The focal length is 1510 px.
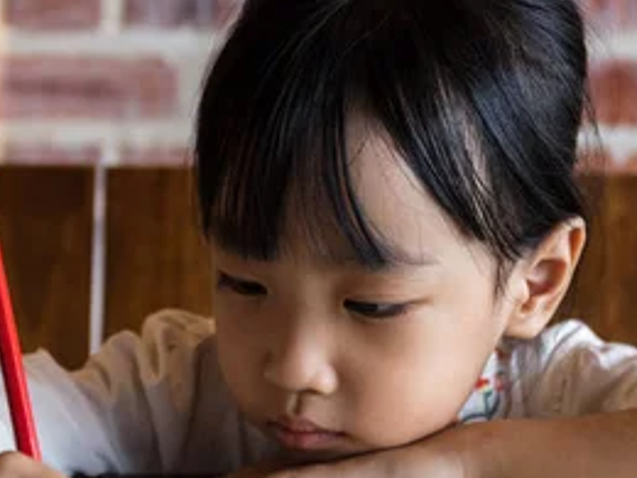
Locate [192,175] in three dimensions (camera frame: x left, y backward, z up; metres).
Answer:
(0.09, -1.11, 0.05)

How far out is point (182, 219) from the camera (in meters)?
1.13

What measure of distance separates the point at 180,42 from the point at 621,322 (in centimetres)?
52

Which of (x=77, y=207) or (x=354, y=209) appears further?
(x=77, y=207)

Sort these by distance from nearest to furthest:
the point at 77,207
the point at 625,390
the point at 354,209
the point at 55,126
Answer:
the point at 354,209
the point at 625,390
the point at 77,207
the point at 55,126

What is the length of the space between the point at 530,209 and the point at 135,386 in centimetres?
30

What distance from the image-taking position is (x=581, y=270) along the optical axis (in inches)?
44.6

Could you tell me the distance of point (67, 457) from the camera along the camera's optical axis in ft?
3.07

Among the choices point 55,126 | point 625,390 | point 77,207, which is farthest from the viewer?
point 55,126

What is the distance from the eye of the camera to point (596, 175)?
111 centimetres

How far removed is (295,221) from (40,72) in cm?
70

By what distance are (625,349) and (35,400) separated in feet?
1.28

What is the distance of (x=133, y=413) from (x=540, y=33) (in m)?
0.36

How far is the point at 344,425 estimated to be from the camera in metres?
0.81

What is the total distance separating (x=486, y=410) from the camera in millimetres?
1013

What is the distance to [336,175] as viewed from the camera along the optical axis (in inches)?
31.1

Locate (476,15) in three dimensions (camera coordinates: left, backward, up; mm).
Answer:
(-91, -879, 129)

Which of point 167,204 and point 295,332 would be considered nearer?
point 295,332

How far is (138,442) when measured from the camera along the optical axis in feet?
3.31

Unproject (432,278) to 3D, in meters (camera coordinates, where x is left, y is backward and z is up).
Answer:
(-0.06, -0.81, -0.02)

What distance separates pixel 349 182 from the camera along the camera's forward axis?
31.0 inches

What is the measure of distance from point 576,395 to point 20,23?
2.28 feet

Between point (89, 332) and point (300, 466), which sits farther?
point (89, 332)
